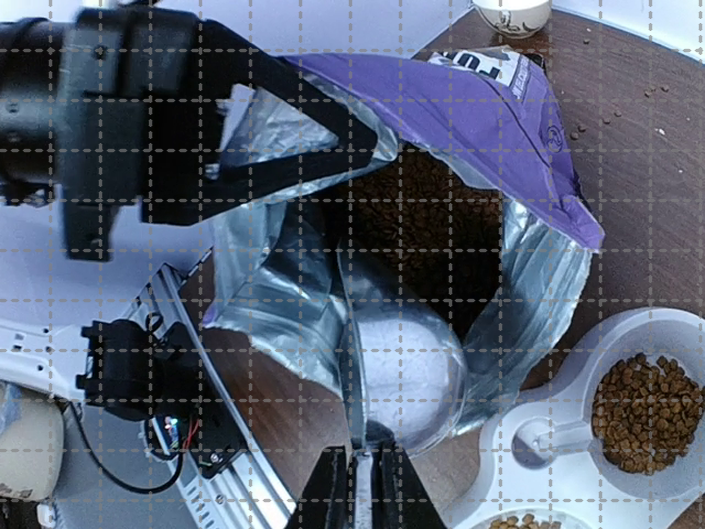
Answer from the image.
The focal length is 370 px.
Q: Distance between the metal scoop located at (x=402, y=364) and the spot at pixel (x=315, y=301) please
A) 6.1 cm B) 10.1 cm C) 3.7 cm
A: B
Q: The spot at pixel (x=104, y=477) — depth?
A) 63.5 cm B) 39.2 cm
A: B
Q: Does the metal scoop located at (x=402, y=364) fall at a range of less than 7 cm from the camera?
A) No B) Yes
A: A
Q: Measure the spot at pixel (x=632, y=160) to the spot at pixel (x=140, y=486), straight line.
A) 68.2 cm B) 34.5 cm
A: A
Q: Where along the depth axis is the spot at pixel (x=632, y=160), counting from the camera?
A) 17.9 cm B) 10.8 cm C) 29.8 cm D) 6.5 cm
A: C
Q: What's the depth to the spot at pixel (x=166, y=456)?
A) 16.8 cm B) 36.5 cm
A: B
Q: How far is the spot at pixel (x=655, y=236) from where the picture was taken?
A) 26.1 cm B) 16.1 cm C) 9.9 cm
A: A
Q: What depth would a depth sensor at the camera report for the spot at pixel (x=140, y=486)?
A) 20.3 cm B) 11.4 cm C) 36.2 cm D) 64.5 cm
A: C
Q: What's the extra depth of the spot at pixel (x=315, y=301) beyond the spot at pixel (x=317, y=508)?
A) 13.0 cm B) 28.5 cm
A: A
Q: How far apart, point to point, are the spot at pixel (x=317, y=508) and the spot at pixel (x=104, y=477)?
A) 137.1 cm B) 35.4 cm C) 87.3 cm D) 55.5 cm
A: D
